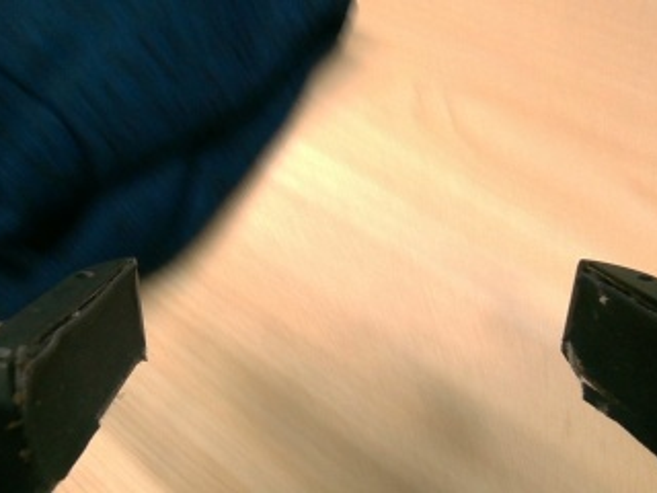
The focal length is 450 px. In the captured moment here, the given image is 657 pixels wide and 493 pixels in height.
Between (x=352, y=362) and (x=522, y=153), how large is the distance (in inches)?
3.98

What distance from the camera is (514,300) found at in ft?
0.472

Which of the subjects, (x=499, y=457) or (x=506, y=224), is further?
(x=506, y=224)

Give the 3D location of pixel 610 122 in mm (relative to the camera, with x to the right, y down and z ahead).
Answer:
(108, -48, 175)

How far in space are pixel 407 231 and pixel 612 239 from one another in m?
0.069

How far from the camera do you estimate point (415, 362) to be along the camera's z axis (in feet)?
0.443

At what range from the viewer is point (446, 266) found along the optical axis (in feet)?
0.488

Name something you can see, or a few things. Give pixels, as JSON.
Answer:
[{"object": "folded dark blue cloth", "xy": [70, 124]}]

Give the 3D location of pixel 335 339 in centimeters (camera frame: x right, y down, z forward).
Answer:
(0.2, 2.9, 13.7)

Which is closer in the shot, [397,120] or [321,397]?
[321,397]

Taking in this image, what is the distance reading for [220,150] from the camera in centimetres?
16.2

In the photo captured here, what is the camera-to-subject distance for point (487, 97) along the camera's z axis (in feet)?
0.591

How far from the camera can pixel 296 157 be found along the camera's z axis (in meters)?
0.167

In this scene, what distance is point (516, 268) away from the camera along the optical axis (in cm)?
14.9

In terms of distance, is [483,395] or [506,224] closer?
[483,395]

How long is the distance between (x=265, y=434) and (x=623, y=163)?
15.7 centimetres

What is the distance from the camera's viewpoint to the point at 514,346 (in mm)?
138

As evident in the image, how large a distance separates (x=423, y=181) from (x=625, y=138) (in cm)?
8.0
